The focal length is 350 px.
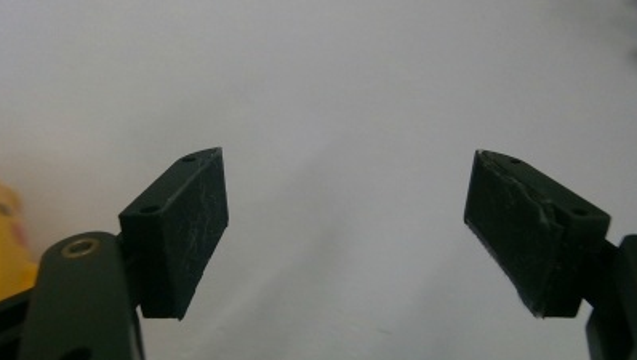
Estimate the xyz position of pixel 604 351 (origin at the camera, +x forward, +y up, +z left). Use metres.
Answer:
(0.065, -0.033, -0.055)

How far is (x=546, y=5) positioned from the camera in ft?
1.010

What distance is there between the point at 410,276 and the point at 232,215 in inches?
3.87

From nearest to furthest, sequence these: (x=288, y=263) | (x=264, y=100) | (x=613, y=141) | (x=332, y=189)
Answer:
(x=288, y=263) → (x=332, y=189) → (x=264, y=100) → (x=613, y=141)

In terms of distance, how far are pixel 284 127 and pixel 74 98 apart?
0.123 metres

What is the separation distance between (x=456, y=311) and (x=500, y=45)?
215 millimetres

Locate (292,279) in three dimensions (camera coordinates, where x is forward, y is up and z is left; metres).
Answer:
(0.172, -0.049, 0.013)

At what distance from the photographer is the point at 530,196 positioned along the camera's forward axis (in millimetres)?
80

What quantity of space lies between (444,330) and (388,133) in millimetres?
118

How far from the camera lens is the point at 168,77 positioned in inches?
8.66

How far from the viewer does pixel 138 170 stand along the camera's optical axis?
18.8cm

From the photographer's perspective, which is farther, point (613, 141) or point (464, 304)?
point (613, 141)

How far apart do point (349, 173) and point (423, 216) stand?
49 mm

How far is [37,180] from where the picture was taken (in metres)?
0.179

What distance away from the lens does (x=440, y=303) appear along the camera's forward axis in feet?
0.578

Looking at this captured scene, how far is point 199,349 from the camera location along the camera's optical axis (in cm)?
15.3

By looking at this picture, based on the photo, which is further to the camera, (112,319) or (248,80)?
(248,80)

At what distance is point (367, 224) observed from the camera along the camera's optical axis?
191 millimetres

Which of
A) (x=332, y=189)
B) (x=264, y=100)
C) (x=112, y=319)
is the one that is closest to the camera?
(x=112, y=319)

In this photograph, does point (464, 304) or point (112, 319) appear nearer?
point (112, 319)

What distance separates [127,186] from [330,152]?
11.2 centimetres

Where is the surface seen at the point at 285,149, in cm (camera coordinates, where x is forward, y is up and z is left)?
(20.6, 1.8, 1.9)

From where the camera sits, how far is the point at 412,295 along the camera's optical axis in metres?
0.176
